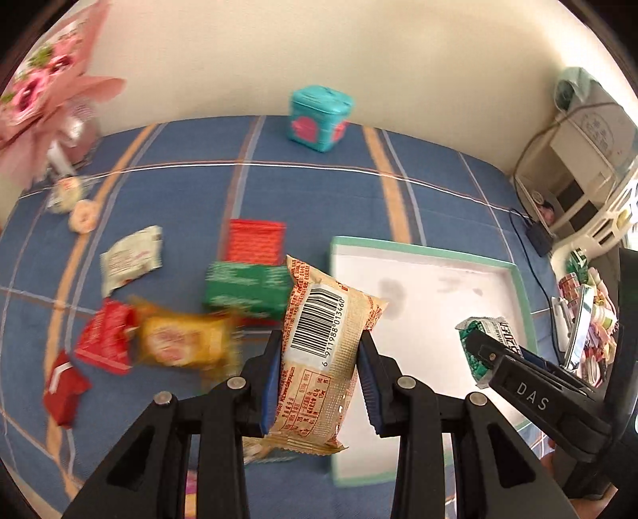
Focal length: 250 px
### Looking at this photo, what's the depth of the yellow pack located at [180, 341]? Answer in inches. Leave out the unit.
6.2

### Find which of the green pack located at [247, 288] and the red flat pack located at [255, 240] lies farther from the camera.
red flat pack

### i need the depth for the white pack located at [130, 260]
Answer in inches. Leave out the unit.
8.0

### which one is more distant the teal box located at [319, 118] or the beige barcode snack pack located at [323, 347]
teal box

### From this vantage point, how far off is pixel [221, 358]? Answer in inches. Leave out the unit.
6.8

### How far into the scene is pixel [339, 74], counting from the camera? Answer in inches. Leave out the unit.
13.6

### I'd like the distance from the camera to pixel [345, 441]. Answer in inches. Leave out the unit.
7.2

